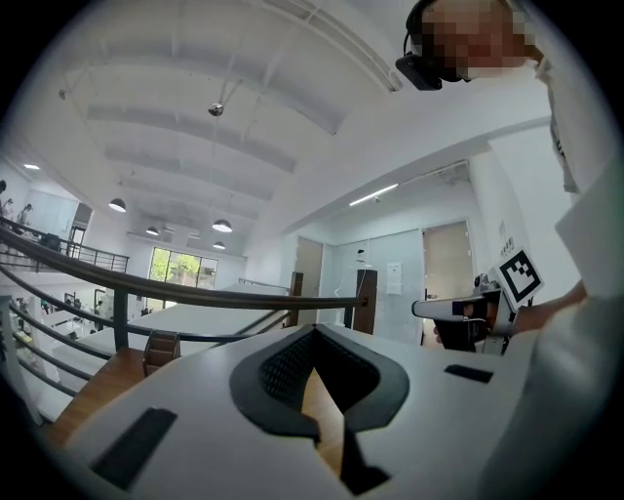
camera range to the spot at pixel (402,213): 310 centimeters
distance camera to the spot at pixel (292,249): 391 centimeters
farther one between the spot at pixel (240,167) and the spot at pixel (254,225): the spot at pixel (254,225)
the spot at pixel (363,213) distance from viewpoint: 404 centimeters
